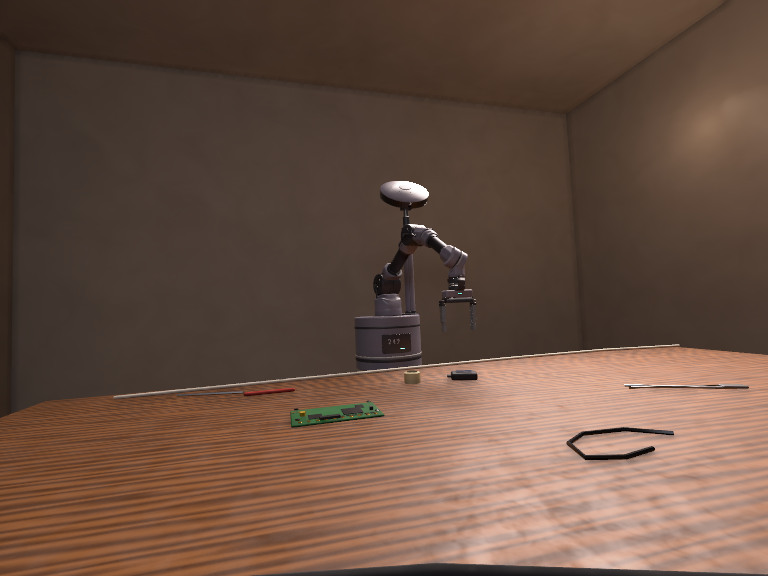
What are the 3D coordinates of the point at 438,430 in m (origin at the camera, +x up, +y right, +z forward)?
(-0.300, 0.115, 0.773)

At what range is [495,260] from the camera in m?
3.594

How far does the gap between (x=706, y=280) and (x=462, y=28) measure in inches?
100.16

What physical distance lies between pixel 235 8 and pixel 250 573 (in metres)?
3.036

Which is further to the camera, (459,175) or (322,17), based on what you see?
(459,175)

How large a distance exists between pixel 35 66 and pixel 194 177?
4.279ft

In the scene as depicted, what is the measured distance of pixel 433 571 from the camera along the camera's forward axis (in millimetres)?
302

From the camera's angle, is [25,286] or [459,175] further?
[459,175]

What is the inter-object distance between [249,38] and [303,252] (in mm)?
1599

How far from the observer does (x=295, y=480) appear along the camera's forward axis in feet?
1.877

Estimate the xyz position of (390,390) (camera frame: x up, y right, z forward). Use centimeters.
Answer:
(-32.5, 2.1, 116.6)

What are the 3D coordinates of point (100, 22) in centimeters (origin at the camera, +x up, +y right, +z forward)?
(177.6, -189.6, 245.6)

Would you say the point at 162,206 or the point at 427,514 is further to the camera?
the point at 162,206

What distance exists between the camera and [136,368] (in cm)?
273.9

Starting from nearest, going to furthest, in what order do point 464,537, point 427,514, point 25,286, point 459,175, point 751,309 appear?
point 464,537 → point 427,514 → point 751,309 → point 25,286 → point 459,175

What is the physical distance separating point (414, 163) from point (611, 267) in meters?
2.087

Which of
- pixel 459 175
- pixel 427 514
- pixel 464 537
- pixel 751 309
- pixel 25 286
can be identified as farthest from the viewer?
pixel 459 175

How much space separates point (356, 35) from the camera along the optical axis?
8.771 ft

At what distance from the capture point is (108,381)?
2687mm

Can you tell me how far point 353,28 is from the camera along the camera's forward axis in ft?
8.548

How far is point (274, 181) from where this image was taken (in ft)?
10.136

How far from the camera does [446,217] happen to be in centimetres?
348.6

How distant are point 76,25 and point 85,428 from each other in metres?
2.955
